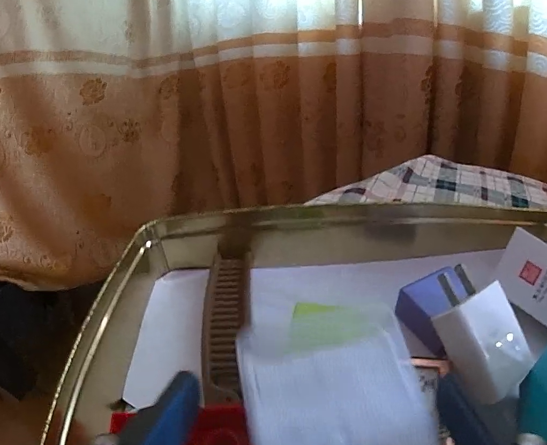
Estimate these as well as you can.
<question>how far away is the purple block at column 420, row 295 from the camera in this shot
I need it in cm. Format: JSON</question>
<answer>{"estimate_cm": 14.5}</answer>
<question>Tell me which of the gold-rimmed metal tray at column 139, row 252 and the brown comb at column 225, row 317 is more distant from the lens. Format: JSON</question>
<answer>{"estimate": "gold-rimmed metal tray"}</answer>
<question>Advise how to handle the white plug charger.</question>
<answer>Grip it by its white plastic body and avoid bending the metal prongs.</answer>
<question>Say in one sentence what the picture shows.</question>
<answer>The picture shows a gripper with a blurry white object at a metal container of small household items, in front of a patterned curtain.</answer>
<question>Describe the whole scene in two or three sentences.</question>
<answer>A shiny metal container with a gold-coloured rim holds a mix of small items, including a brown comb, a white plug charger and a purple block. A blurry white object is in the foreground between the dark gripper tips. Behind the container are a plaid cloth and a patterned curtain in white and orange-brown.</answer>
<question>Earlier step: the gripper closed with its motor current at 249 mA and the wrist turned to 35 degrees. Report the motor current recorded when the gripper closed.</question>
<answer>249 mA</answer>
